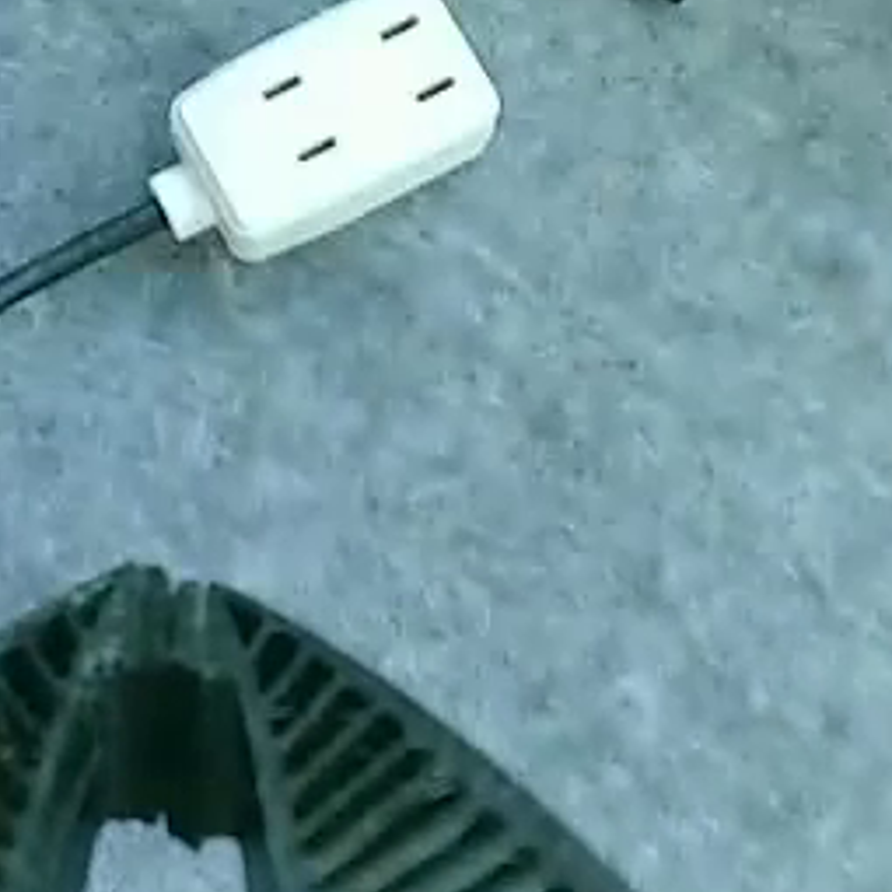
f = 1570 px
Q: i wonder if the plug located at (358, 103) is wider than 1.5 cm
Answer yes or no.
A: yes
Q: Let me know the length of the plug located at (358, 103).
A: 5.7 cm
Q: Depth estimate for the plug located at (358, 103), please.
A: 25.4 cm
